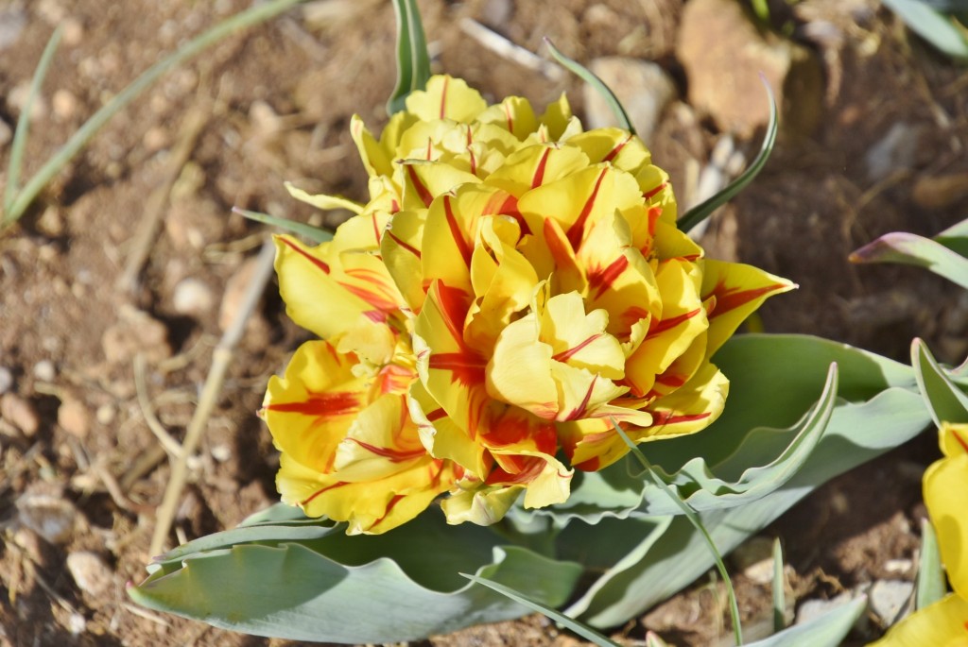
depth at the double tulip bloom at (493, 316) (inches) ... 9.4
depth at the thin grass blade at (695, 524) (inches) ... 10.0
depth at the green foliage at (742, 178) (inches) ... 10.4
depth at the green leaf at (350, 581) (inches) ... 10.2
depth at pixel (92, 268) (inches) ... 14.6
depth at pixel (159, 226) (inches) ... 14.9
